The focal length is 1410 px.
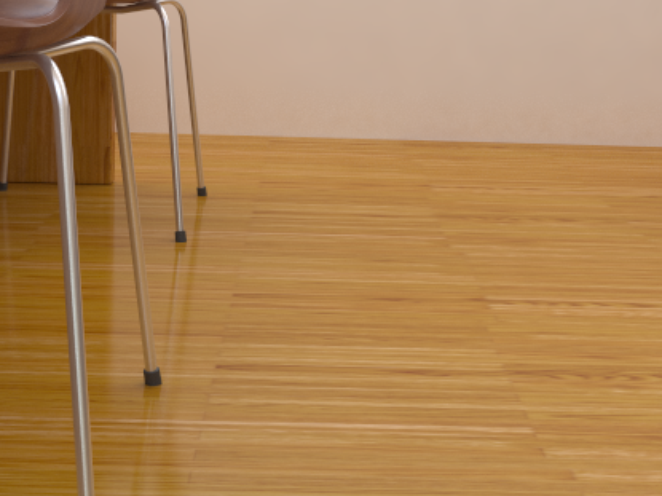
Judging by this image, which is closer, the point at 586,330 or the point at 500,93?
the point at 586,330

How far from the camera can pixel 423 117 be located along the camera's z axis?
11.1 feet

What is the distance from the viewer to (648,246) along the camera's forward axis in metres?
2.23

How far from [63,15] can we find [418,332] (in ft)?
2.43

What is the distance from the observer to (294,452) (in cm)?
128

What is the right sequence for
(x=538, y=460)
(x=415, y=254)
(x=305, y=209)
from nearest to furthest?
(x=538, y=460)
(x=415, y=254)
(x=305, y=209)

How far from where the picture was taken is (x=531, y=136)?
340 cm

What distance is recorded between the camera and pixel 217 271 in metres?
1.97

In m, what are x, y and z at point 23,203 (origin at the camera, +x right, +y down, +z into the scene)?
(-0.53, -0.08, 2.43)

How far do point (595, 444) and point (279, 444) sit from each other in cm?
29

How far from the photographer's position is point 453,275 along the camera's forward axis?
1991 mm

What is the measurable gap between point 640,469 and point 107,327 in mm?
676

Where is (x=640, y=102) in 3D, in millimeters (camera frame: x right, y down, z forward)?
(745, -349, 3385)

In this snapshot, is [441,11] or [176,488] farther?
[441,11]

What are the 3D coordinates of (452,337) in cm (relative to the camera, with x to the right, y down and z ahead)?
(14, 10, 167)

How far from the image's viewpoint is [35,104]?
8.54 ft

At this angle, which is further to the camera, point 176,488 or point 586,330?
point 586,330

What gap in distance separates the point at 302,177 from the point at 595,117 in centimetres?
93

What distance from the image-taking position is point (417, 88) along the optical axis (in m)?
3.37

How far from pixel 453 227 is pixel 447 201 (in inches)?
9.5

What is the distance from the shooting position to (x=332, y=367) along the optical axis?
60.7 inches

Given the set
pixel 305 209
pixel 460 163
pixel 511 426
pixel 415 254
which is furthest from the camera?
pixel 460 163

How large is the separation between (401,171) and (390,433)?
5.26 feet
